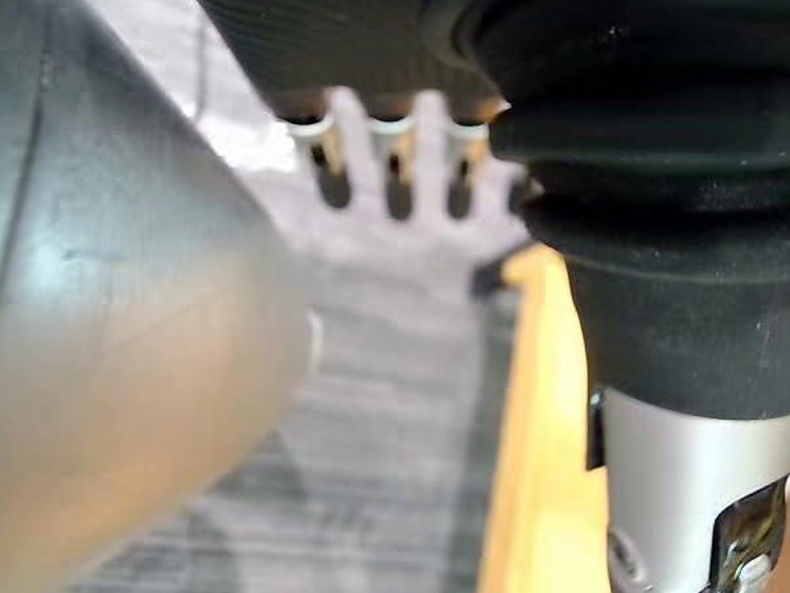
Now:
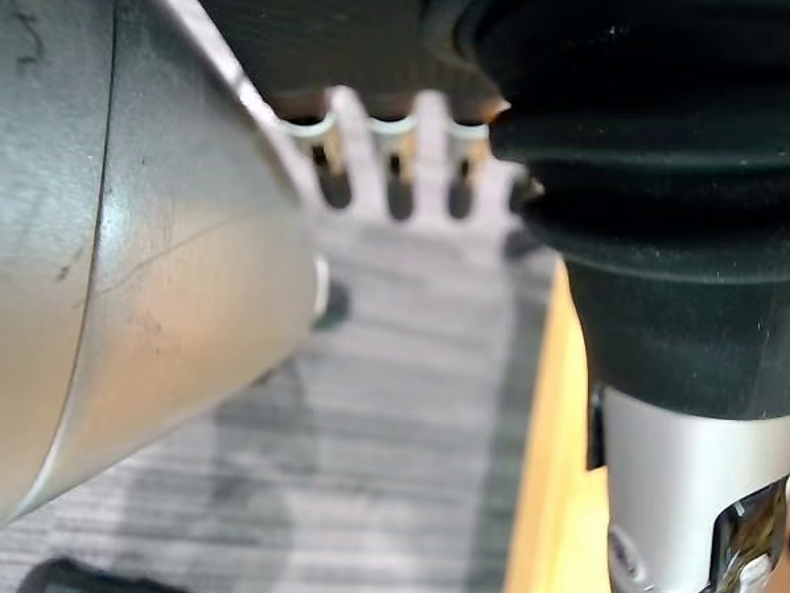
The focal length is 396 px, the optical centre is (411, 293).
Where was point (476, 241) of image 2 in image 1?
[443, 276]
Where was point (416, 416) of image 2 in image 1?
[378, 467]
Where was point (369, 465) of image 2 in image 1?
[323, 525]
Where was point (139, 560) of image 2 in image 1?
out of view
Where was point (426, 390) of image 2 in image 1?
[388, 438]
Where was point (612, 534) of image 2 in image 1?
on the gripper
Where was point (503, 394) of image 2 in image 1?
[473, 440]
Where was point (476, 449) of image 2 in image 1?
[443, 503]
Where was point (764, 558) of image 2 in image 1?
on the gripper
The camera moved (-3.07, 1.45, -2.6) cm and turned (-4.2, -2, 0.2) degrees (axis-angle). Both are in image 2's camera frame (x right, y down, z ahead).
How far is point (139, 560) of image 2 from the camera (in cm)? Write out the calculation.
Same point in image 1: out of view, so can't triangulate
Depth ≈ 42.2 cm
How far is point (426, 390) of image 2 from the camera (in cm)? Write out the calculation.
Same point in image 1: (388, 438)
Lens distortion: small
With the camera's turn undone = (388, 438) rotated by (4.2, 2, -0.2) degrees = (403, 406)
Parallax in x = 403 − 426 = -23 px
Pixels from centre = 403 − 411 = -8 px
Depth = (focal length × move right − pixels from centre × move ahead) / parallax = (396 × (-3.07) − (-8) × (-2.6)) / (-23) = (-1215.72 − 20.8) / (-23) = -1236.52 / (-23) = 53.8 cm
